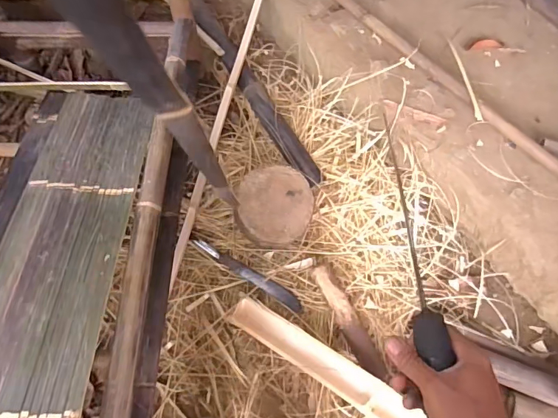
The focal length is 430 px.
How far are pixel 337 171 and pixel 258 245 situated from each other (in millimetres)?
383

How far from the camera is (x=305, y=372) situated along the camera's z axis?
1297 millimetres

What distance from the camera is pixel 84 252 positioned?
102.5cm

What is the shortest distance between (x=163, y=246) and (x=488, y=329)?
39.98 inches

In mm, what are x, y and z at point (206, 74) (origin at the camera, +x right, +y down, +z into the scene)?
(-296, -549, 1716)

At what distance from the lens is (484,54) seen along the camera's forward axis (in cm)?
154.0

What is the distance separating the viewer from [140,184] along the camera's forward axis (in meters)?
1.15

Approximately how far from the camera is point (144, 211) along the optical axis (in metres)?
1.11

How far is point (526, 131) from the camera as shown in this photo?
56.77 inches

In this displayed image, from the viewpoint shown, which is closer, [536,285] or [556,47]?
[536,285]

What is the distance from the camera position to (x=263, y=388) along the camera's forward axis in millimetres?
1283

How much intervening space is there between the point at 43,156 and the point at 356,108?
3.368 ft

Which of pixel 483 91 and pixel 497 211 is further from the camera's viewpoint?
pixel 483 91

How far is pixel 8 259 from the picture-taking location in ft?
3.36

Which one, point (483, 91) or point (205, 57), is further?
point (205, 57)

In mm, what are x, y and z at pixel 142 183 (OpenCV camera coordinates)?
(-367, -72, 1155)

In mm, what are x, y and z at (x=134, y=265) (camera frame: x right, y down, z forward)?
(-345, 131, 1047)

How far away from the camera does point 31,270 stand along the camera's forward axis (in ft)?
3.30

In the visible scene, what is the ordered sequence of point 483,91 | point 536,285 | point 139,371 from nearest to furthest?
point 139,371 → point 536,285 → point 483,91

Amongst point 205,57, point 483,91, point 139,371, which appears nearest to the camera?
point 139,371

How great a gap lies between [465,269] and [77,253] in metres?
1.13

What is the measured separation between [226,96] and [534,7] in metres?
1.25

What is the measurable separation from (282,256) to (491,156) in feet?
2.48
